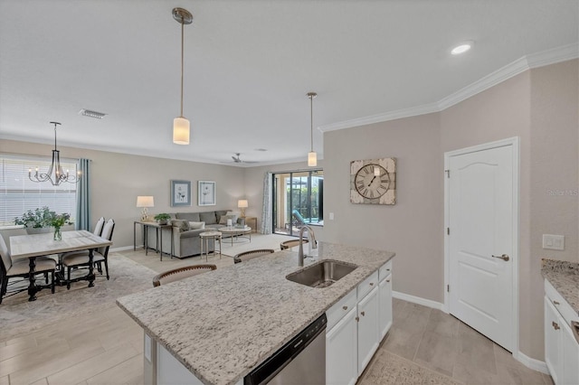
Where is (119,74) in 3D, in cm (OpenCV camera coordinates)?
(-167, -116, 238)

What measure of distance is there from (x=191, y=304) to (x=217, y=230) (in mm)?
5265

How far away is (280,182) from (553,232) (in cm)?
763

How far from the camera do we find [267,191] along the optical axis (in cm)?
904

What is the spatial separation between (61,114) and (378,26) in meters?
4.38

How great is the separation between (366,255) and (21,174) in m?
6.96

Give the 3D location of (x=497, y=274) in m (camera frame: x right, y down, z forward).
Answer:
(2.06, 0.81, 2.41)

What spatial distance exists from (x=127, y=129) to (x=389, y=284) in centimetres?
487

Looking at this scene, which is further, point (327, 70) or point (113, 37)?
point (327, 70)

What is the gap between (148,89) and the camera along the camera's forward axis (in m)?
2.71

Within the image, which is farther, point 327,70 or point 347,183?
point 347,183

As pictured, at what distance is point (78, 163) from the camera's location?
5664 millimetres

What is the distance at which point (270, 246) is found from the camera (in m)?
7.16

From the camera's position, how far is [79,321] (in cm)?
285

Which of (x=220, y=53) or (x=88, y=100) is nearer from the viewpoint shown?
(x=220, y=53)

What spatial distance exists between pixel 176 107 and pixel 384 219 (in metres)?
3.29

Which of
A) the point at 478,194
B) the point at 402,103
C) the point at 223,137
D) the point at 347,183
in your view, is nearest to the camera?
the point at 478,194

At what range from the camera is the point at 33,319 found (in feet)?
9.42

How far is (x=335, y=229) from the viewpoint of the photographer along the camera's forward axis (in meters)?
4.00

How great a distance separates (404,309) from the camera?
3115 mm

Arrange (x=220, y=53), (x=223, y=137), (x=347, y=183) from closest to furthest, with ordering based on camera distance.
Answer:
(x=220, y=53) < (x=347, y=183) < (x=223, y=137)

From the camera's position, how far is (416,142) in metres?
3.27

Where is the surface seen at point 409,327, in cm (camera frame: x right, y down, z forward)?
(134, 151, 270)
